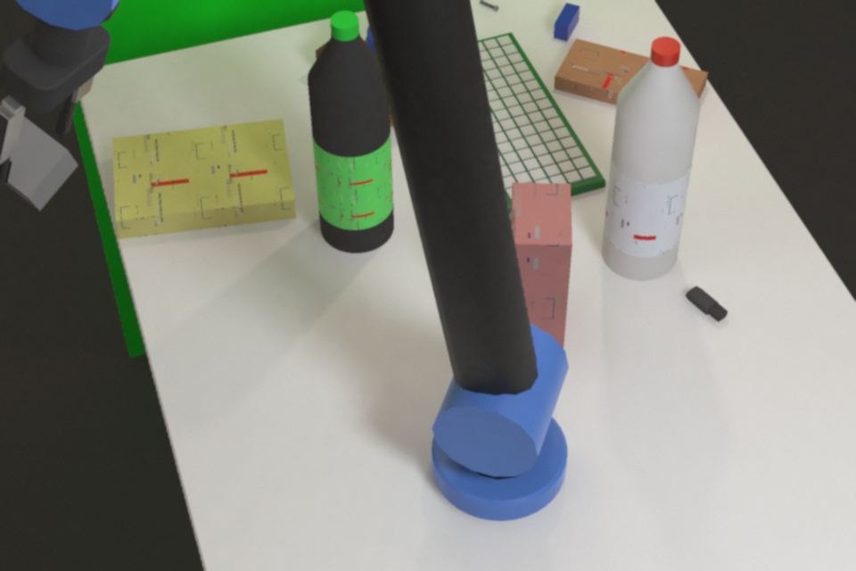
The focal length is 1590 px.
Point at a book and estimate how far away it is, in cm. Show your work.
Location: (201, 178)
Edge pixels: (114, 188), (288, 168)
Size in the image = √((288 - 114)² + (188 - 168)²) = 175 px
Real size ≈ 20.9 cm
Distance = focal length · real size / size in the image = 1590 · 20.9 / 175 = 189.9 cm
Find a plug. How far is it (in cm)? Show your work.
Location: (706, 303)
Edge pixels: (690, 290), (723, 318)
Size in the image = √((723 - 690)² + (318 - 290)²) = 43 px
Real size ≈ 5.0 cm
Distance = focal length · real size / size in the image = 1590 · 5.0 / 43 = 184.9 cm
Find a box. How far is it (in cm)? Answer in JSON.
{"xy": [544, 252], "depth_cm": 164.5}
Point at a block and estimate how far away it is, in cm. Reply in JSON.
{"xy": [566, 21], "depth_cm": 210.3}
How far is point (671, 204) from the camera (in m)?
1.75
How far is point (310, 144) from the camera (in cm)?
199.0
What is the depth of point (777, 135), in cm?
329.3
